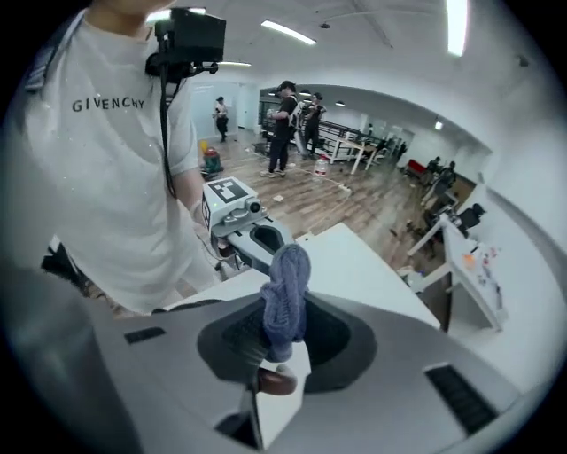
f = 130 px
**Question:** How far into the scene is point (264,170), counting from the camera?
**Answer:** 2.8m

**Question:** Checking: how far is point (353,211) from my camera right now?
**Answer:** 2.2m

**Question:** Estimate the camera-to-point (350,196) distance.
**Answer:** 2.5m

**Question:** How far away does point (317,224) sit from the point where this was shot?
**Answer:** 1.8m

